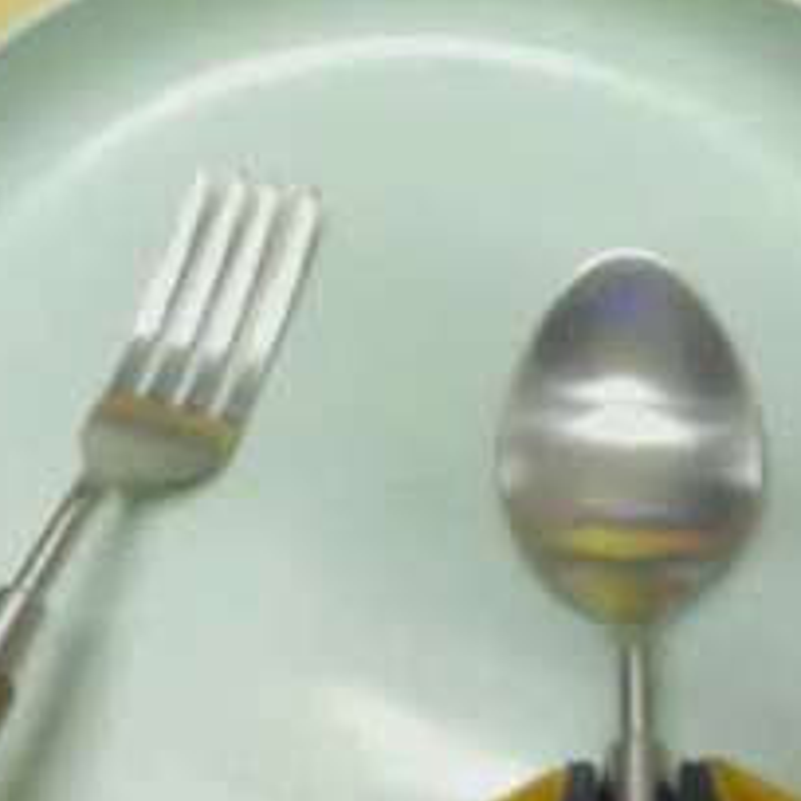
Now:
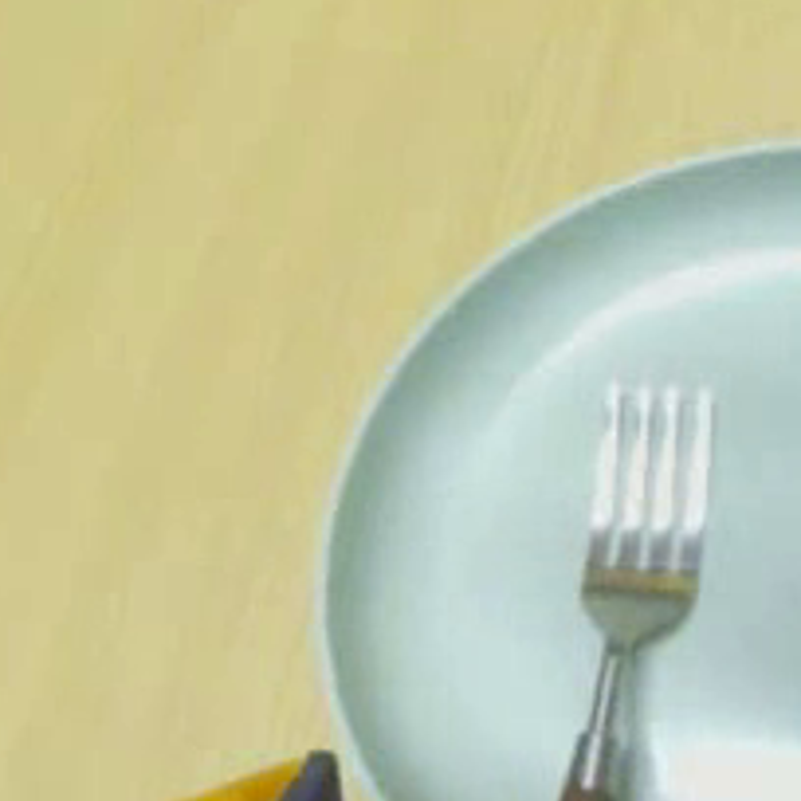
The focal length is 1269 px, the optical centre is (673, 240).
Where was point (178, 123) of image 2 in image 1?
out of view
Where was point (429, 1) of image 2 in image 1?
out of view
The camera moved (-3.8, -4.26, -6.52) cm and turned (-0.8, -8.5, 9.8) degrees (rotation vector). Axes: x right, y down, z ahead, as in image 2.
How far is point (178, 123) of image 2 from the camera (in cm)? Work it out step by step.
In image 1: out of view, so can't triangulate
Estimated depth ≈ 36.1 cm
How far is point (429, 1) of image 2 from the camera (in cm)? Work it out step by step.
In image 1: out of view, so can't triangulate
Estimated depth ≈ 37.6 cm
